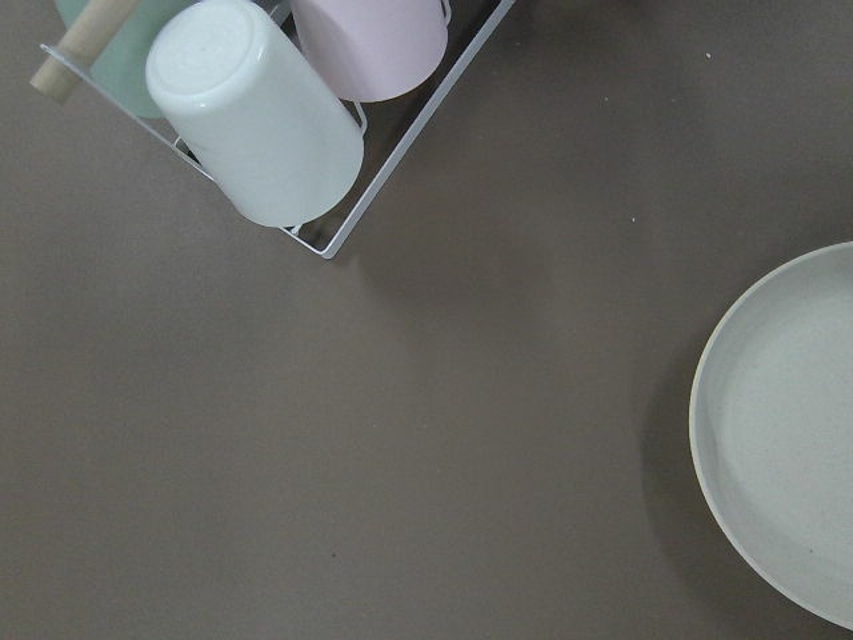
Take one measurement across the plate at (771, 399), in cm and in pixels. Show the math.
Actual size ~ 15.6 cm
Edges: (771, 274), (771, 583)
Size in the image = 583 - 274 = 309 px
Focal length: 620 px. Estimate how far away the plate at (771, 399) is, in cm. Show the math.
Depth = focal length * actual size / size in the image = 620 * 15.6 / 309 = 31.3 cm
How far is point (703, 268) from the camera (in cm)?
35.7
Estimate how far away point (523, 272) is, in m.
0.373
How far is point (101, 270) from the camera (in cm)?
41.9
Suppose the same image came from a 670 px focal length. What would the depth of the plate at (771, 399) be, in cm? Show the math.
Depth = focal length * actual size / size in the image = 670 * 15.6 / 309 = 33.8 cm
